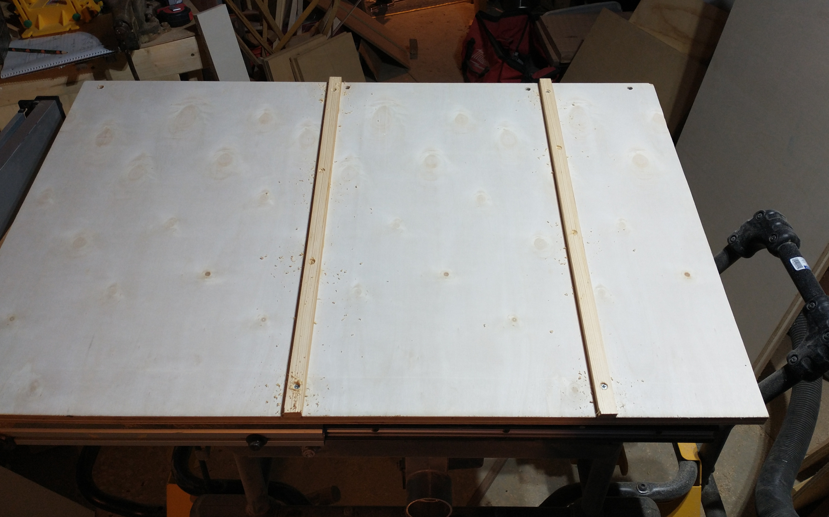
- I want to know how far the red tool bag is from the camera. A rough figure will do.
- About 1.7 m.
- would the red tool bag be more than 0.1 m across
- Yes.
